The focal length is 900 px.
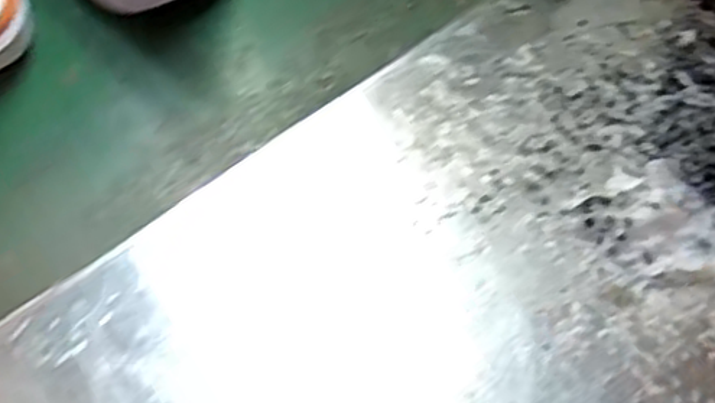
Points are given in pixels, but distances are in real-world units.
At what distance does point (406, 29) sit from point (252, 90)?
8.6 centimetres

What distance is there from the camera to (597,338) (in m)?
0.345

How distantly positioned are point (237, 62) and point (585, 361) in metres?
0.219

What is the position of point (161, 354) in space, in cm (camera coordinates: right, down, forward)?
(-7.3, 5.6, 33.6)

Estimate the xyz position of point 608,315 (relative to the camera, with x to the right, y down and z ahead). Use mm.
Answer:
(95, 43, 348)

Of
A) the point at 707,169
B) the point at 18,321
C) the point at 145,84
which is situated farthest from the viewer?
the point at 145,84

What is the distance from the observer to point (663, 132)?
38.7cm

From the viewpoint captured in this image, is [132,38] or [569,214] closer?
[569,214]

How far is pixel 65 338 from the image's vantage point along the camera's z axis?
0.336 meters

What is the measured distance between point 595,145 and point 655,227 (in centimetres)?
4.8

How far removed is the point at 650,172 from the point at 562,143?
0.038 metres

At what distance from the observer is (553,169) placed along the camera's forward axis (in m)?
0.380

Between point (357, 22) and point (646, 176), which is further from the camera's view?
point (357, 22)

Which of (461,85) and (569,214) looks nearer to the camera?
(569,214)

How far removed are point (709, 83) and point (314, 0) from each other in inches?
7.86

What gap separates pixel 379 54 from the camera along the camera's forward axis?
450 mm

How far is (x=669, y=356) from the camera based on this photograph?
341 mm

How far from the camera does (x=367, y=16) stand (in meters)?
0.464

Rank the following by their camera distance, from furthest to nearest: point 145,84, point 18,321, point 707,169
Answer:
point 145,84, point 707,169, point 18,321

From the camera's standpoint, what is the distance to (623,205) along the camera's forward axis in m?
0.359

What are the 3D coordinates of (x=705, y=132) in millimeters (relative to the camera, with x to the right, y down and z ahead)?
(148, -30, 385)

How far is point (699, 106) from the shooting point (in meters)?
0.391

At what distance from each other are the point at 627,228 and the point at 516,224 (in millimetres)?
43
